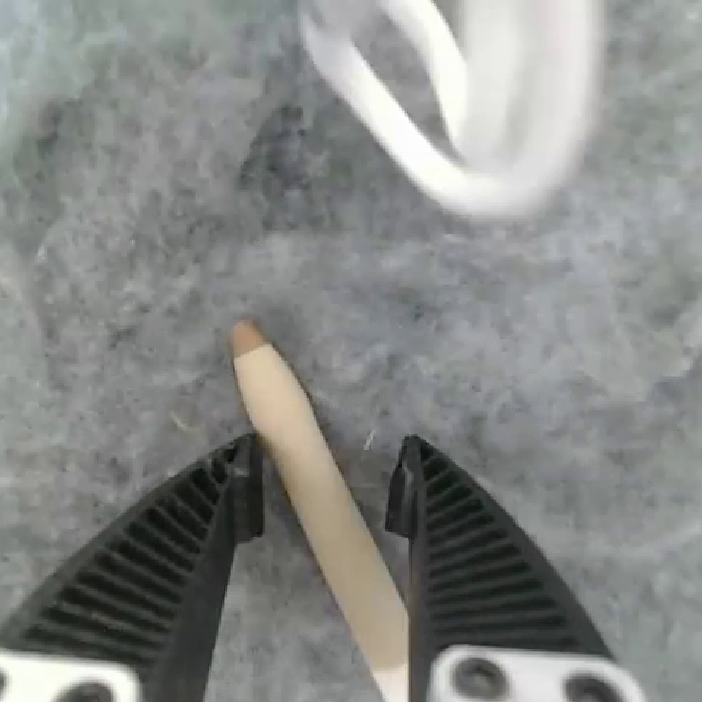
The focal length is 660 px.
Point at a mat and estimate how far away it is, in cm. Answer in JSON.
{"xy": [25, 263], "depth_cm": 12.4}
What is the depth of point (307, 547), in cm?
12.8
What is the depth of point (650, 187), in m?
0.121
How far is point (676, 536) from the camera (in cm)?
12.7
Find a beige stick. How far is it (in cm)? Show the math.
Position in the image: (291, 439)
Edge pixels: (300, 522), (352, 498)
Apparent size = sqrt((352 - 300)^2 + (522 - 498)^2) = 57 px
Physical size ≈ 1.1 cm
Distance = focal length * physical size / apparent size = 660 * 1.1 / 57 = 12.7 cm
